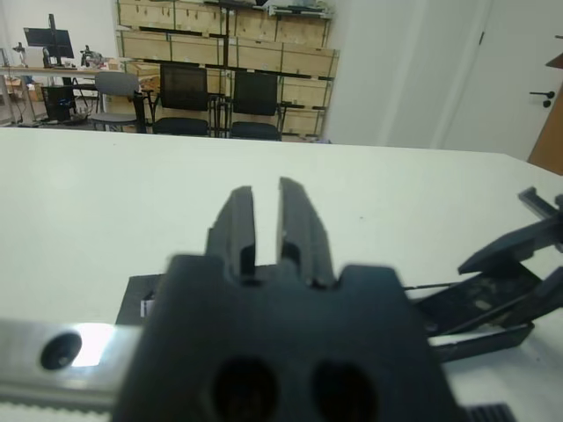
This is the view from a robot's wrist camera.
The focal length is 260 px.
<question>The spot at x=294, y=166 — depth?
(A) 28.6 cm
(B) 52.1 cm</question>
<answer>(B) 52.1 cm</answer>
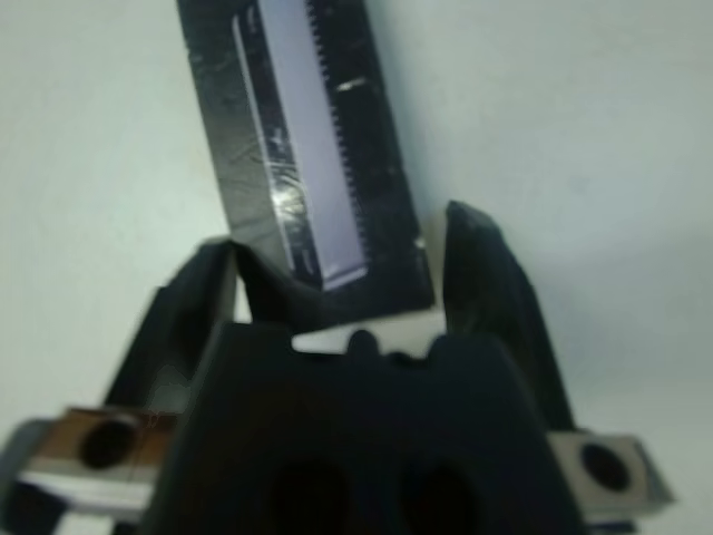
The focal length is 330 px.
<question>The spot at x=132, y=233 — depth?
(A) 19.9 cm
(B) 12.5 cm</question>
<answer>(B) 12.5 cm</answer>
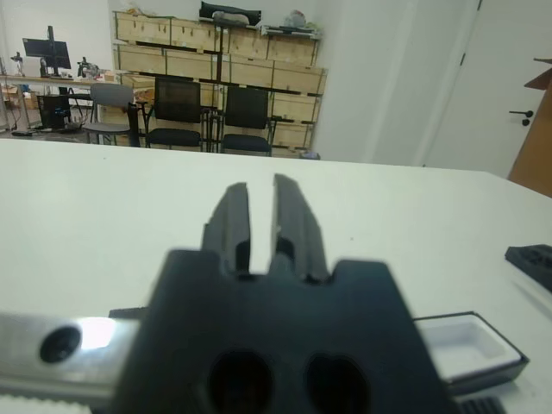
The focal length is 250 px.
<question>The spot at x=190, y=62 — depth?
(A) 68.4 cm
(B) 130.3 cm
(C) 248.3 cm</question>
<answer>(C) 248.3 cm</answer>
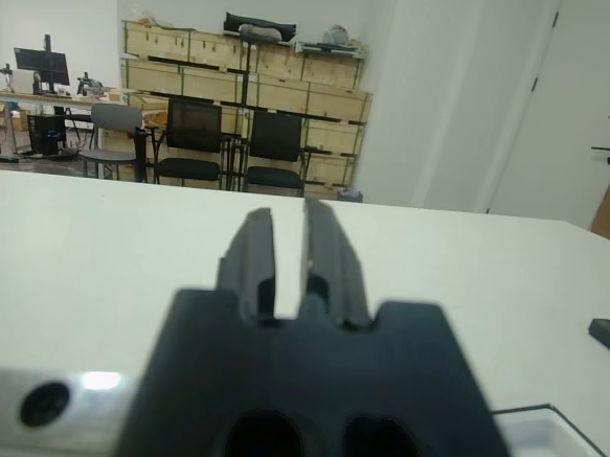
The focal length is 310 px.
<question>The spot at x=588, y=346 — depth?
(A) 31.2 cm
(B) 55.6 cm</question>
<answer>(A) 31.2 cm</answer>
